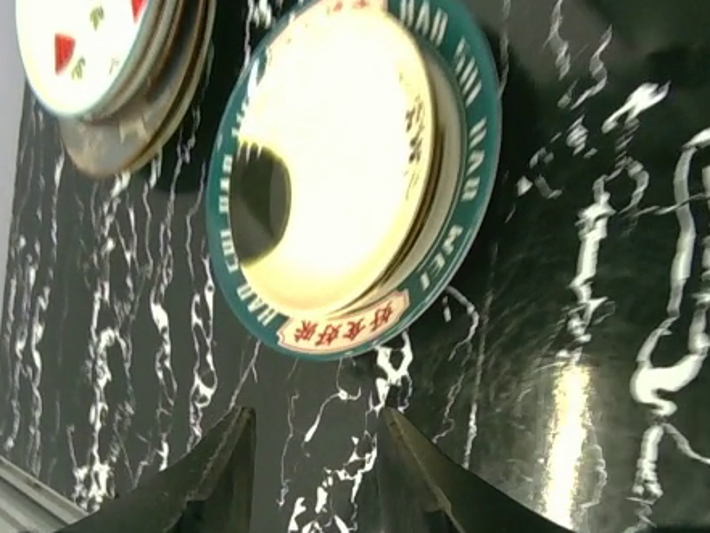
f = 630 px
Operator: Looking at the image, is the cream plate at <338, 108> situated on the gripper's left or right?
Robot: right
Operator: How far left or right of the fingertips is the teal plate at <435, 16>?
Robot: 5.5 cm to the right
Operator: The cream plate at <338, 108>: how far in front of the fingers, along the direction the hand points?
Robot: 21.8 cm
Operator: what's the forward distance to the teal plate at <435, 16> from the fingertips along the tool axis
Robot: 22.0 cm
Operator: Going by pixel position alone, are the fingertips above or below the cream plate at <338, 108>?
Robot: below
